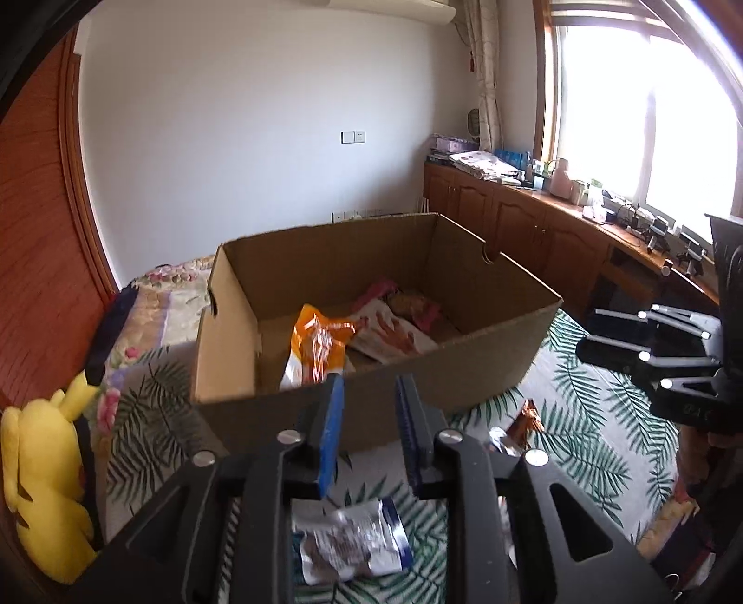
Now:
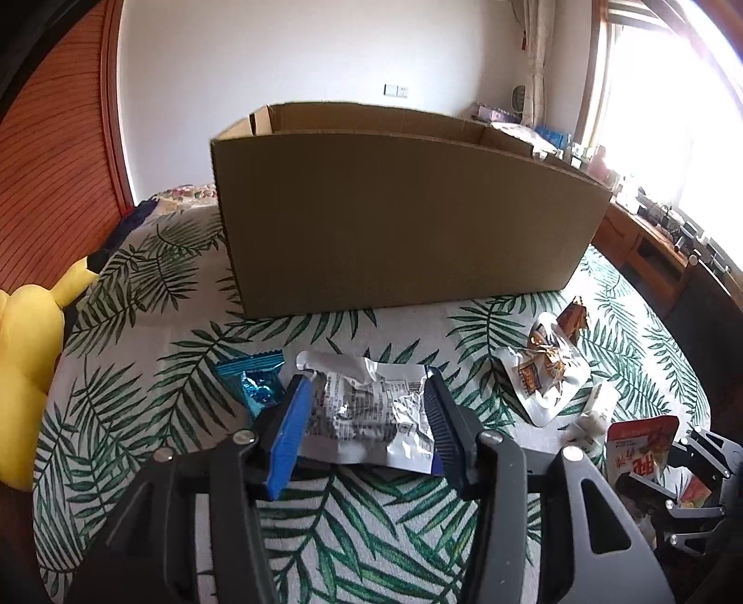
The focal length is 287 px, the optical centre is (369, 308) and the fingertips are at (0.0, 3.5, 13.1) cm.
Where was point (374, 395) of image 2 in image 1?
[349, 538]
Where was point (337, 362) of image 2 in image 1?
[318, 522]
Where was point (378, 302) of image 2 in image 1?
[351, 450]
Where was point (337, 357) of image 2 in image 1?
[318, 518]
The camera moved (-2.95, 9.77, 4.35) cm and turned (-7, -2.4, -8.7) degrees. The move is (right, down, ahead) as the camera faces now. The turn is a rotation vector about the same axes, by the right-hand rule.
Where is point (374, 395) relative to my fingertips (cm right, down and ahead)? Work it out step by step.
Match in image 1: (349, 538)
Lens distortion: too large to triangulate
Estimated depth ≈ 13.4 cm
Right of the camera = (x - centre x) · depth / focal length = (374 - 369) · 13.4 / 287 = 0.2 cm
Down from the camera = (y - centre y) · depth / focal length = (395 - 308) · 13.4 / 287 = 4.1 cm
From the fingertips = (right, down, depth) - fingertips = (0.2, 4.1, 13.4) - (0.0, 3.5, 13.1) = (0.2, 0.6, 0.3) cm
Would closing now pinch that exact spot? yes
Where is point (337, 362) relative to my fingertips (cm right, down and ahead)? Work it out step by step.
Match in image 1: (318, 522)
Lens distortion: too large to triangulate
Estimated depth ≈ 14.6 cm
Right of the camera = (x - centre x) · depth / focal length = (337 - 369) · 14.6 / 287 = -1.6 cm
Down from the camera = (y - centre y) · depth / focal length = (362 - 308) · 14.6 / 287 = 2.7 cm
From the fingertips = (right, down, depth) - fingertips = (-1.6, 2.7, 14.6) - (0.0, 3.5, 13.1) = (-1.6, -0.8, 1.5) cm
Would closing now pinch that exact spot? no
